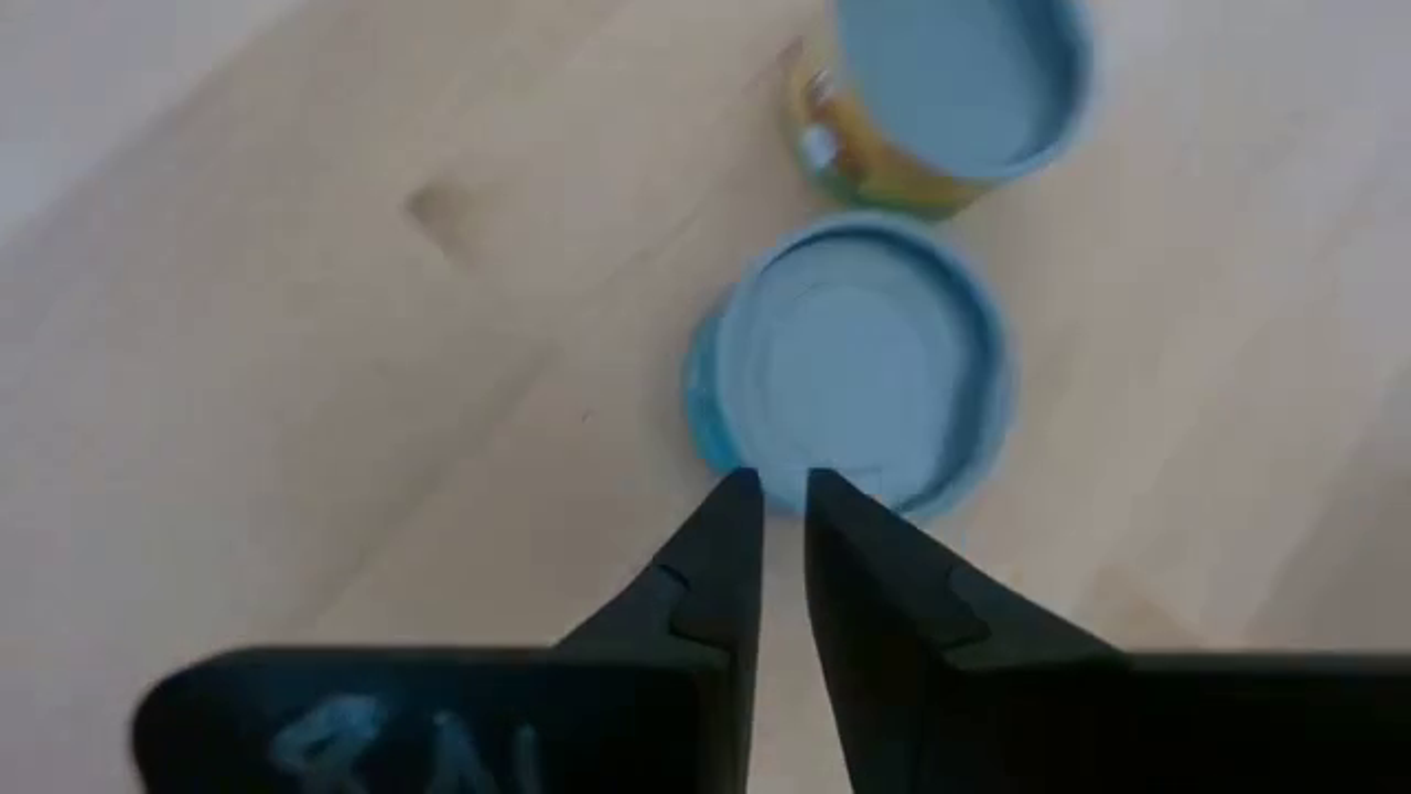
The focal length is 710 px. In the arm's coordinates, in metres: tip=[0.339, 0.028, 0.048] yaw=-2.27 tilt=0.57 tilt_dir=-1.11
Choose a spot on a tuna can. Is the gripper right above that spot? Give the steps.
Tuna can: at (856, 367)
Where the gripper would land: (687, 510)
Offset right in the image ≈ 0.028 m
Offset up in the image ≈ 0.029 m
Image right, in the arm's axes = (cos(yaw), sin(yaw)) = (cos(-2.27), sin(-2.27)) = (-0.644, -0.765)
Image up, in the arm's axes = (-sin(yaw), cos(yaw)) = (0.765, -0.644)
Move = offset right · image right + offset up · image up = 0.028 · (-0.644, -0.765) + 0.029 · (0.765, -0.644) = (0.004, -0.040) m
Target = tip + move = (0.339, 0.028) + (0.004, -0.040) = (0.343, -0.012) m
Length of the move = √(0.004² + (-0.040)²) = 0.040 m
Lined up (within 0.02 m)? 0.040 ≥ 0.02, so no
